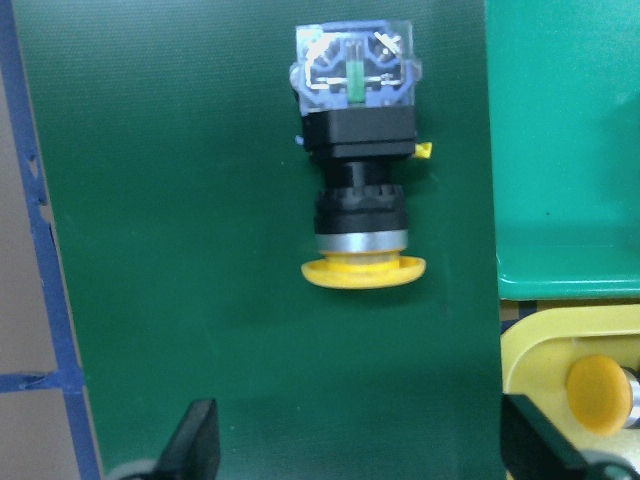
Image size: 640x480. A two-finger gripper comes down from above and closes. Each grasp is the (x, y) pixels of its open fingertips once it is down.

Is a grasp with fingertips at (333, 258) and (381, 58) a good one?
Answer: No

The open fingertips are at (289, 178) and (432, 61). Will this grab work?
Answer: No

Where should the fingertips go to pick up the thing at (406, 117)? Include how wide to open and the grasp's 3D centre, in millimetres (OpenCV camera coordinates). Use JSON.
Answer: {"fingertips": [[271, 158], [440, 151]], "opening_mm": 56, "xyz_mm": [11, -28, 152]}

